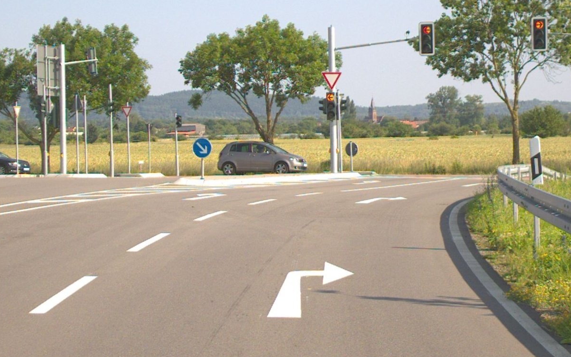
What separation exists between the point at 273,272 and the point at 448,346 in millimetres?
5508

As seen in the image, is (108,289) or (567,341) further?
(108,289)

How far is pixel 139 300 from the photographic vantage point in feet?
44.5

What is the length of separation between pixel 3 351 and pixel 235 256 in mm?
7655

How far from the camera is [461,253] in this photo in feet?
61.4

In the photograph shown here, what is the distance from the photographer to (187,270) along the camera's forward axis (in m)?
16.3

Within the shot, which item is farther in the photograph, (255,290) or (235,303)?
(255,290)

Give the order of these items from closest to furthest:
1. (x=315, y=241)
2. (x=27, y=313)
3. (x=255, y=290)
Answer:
(x=27, y=313) < (x=255, y=290) < (x=315, y=241)

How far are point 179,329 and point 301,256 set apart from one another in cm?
639

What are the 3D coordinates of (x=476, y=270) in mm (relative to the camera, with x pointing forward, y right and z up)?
(16650, 1948, -926)

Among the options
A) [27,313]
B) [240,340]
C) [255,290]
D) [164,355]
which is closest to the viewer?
[164,355]

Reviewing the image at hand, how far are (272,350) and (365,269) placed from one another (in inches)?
229

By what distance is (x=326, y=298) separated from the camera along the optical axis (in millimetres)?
13863

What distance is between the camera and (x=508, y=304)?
13555 millimetres

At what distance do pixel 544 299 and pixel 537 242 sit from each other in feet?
18.7

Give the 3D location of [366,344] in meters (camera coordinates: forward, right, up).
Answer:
(11.06, 0.55, -1.11)

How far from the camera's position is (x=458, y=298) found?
13967mm

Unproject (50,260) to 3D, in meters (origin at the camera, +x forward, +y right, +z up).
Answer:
(17.27, -2.48, -0.87)

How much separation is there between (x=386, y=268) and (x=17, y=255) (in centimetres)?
406

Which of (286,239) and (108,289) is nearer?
(108,289)

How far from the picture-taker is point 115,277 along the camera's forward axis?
15.5 m

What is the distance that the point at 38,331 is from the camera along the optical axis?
11.6m

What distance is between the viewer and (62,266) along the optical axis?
16631mm
